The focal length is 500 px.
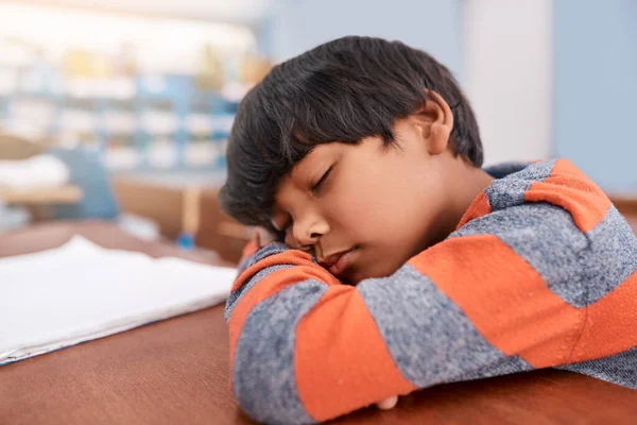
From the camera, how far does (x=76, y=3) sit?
2.95 meters

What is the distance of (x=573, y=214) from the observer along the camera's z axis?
29cm

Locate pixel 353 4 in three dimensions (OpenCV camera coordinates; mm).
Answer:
(131, -789, 1900)

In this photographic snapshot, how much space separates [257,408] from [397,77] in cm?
30

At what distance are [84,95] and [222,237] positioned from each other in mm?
2169

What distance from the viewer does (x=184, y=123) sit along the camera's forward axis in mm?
3338

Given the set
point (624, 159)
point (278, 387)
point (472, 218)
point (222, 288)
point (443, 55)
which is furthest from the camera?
point (443, 55)

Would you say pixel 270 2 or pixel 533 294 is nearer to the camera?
pixel 533 294

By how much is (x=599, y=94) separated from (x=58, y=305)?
1164mm

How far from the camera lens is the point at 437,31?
1503mm

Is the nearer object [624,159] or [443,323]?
[443,323]

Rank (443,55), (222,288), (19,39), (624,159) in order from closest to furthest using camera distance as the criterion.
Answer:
(222,288) → (624,159) → (443,55) → (19,39)

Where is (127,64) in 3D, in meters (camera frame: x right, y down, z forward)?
(-1.18, -0.92, 3.11)

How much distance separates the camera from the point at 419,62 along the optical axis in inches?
18.5

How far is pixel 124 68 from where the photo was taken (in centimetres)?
311

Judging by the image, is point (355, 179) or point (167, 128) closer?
point (355, 179)

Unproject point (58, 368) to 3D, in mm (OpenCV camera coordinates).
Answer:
(-183, 110, 354)

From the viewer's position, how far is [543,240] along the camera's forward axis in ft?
0.92

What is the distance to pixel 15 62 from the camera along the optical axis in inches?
111

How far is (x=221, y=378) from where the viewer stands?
1.05ft

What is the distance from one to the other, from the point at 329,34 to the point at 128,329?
1.86 meters

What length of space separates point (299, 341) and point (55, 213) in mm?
1092

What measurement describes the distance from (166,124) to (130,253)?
2.69 meters
